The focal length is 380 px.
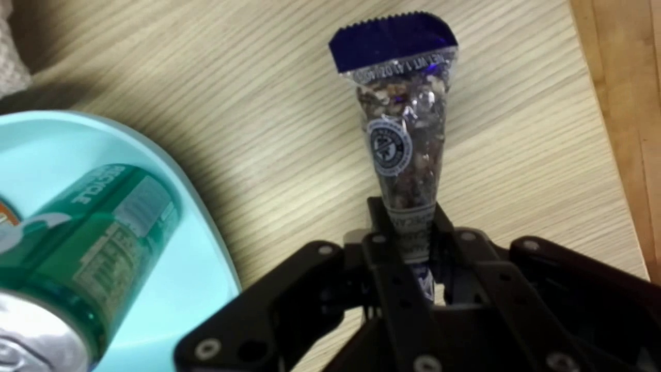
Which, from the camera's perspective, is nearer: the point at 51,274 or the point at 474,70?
the point at 51,274

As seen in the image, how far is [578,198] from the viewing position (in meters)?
0.226

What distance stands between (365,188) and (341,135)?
36 mm

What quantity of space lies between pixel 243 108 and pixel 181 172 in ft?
0.153

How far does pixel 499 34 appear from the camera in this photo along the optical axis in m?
0.186

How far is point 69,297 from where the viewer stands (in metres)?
0.127

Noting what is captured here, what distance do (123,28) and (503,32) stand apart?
18.6cm

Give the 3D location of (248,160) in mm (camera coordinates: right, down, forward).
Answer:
(-49, -12, 215)

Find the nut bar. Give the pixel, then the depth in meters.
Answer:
(412, 123), 0.133 meters

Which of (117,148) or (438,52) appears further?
(117,148)

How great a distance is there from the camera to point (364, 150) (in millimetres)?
212

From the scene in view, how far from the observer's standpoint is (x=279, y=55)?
0.190 m

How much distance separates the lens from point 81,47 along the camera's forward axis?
187 millimetres

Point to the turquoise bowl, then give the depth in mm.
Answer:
(180, 290), 252 mm

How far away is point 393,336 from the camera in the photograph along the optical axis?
0.252 feet

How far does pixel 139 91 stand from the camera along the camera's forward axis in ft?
0.646

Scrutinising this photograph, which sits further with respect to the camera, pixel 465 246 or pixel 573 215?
pixel 573 215

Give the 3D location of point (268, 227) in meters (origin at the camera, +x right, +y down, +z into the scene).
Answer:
(-0.041, 0.028, 0.234)

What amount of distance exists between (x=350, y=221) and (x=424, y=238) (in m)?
0.083
